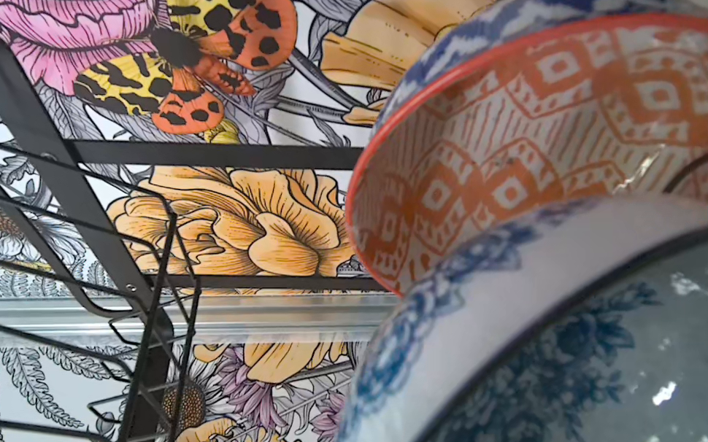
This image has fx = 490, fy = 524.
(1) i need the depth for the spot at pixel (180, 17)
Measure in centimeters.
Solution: 26.2 centimeters from the camera.
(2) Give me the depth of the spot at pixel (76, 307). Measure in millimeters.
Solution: Depth: 562 millimeters.
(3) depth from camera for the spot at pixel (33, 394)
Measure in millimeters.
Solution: The camera is 547 millimeters from the spot at pixel (33, 394).
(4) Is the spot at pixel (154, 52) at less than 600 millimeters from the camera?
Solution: Yes
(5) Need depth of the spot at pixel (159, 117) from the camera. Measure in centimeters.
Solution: About 32.6 centimeters.
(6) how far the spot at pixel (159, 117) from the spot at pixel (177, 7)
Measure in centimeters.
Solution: Straight line: 8.8 centimeters.
